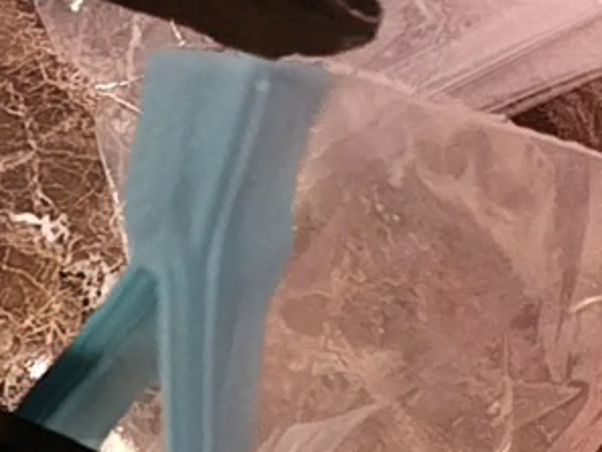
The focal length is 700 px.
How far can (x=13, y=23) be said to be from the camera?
32.2cm

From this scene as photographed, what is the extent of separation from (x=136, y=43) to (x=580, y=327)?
212mm

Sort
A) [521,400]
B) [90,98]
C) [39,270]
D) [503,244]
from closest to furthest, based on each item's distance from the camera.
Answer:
[521,400] → [503,244] → [39,270] → [90,98]

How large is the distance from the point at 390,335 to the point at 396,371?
0.044ft

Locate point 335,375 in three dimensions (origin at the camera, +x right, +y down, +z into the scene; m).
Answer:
(0.013, 0.053, 0.244)

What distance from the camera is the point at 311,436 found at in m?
0.238

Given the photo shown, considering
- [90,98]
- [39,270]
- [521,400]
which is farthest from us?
[90,98]

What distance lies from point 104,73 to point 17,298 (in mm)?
104

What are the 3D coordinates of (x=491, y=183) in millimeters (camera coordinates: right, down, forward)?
(73, -17, 260)

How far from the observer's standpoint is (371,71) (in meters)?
0.273

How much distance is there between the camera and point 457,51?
27.0 cm

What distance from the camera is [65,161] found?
289 millimetres

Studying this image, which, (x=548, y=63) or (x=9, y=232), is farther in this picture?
(x=9, y=232)

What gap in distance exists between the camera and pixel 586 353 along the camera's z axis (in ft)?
0.765

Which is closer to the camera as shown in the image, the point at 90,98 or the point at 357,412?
the point at 357,412

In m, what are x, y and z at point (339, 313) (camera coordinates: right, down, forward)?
(0.014, 0.031, 0.252)

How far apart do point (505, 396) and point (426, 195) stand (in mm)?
79

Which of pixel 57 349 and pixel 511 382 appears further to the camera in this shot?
pixel 57 349

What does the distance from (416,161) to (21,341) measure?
0.175 metres

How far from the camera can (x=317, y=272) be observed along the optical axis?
0.849ft

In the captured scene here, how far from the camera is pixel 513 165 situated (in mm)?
260

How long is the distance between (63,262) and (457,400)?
0.539ft

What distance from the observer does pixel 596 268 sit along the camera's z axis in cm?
24.2
